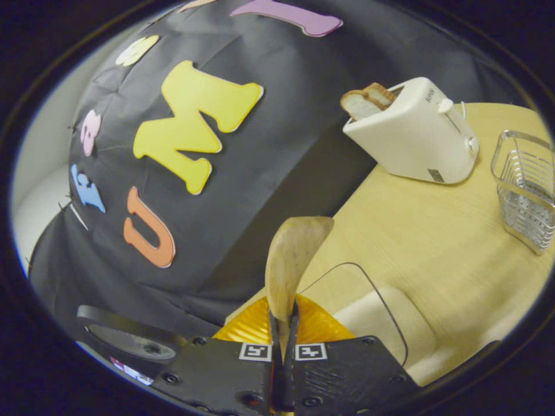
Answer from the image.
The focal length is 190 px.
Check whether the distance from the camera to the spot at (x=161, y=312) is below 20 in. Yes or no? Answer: No.
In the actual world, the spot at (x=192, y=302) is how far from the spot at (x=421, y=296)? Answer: It's about 38.1 in.
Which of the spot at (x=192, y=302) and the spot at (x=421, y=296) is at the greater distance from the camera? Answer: The spot at (x=192, y=302) is the farther one.
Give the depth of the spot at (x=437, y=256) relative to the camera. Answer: 7.4 in or so.
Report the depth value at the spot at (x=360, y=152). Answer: Looks like 17.4 in.
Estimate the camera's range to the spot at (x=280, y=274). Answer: Its depth is about 3.9 in.
